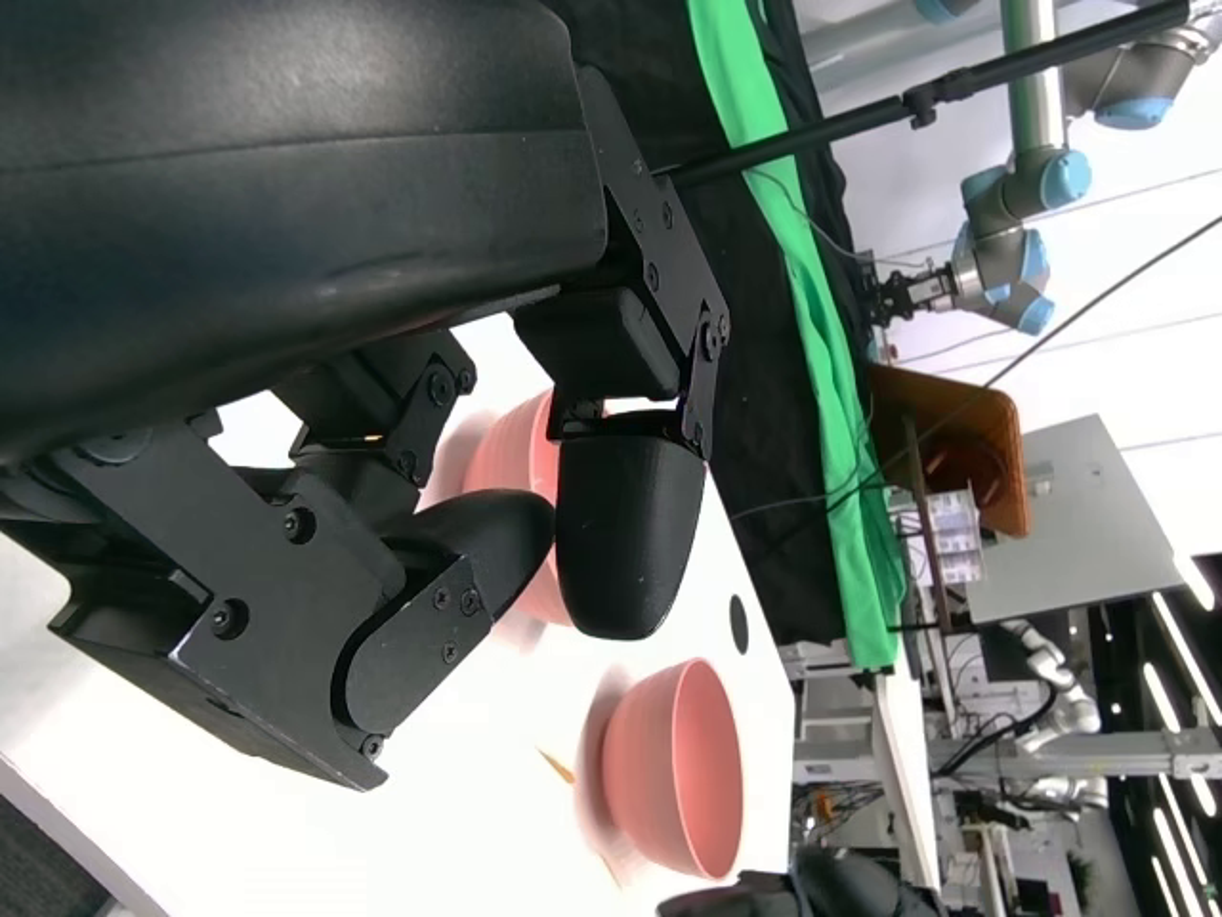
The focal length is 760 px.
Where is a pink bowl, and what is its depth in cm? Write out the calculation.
Location: (652, 768)
Opposite edges: (666, 671), (677, 869)
Size in the image = sqrt((677 - 666)**2 + (869 - 671)**2) = 198 px
True size ~ 9.9 cm
Distance = focal length * true size / size in the image = 760 * 9.9 / 198 = 38.0 cm
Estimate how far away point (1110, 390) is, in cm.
218.8
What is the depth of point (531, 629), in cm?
39.1
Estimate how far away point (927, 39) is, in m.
1.598
